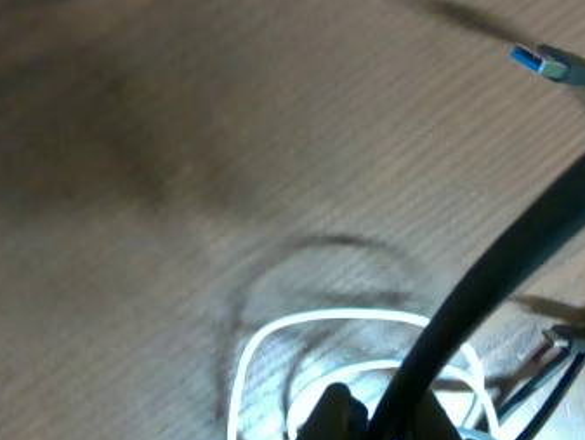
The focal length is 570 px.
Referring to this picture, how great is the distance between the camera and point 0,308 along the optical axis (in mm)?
198

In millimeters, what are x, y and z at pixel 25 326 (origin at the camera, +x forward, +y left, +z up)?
(199, 86, -34)

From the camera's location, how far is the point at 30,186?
198mm

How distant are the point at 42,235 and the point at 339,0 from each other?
0.130 metres

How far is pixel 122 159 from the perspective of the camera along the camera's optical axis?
0.657ft

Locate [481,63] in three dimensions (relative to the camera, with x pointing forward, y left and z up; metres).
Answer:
(0.211, -0.074, 0.061)

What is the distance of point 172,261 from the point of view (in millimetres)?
203

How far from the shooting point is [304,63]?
205mm

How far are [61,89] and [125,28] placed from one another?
0.095 ft

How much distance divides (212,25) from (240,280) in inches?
3.53

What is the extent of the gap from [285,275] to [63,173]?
8.1 cm

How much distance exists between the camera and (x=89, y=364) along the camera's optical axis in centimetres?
20.1

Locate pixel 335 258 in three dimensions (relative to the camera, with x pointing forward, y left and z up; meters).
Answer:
(0.207, -0.017, -0.014)

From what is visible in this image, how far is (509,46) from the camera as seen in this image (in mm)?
212

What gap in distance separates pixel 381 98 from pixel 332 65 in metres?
0.021

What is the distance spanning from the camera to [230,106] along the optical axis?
0.666 feet

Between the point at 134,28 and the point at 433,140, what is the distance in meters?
0.112

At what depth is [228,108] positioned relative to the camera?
0.666 ft
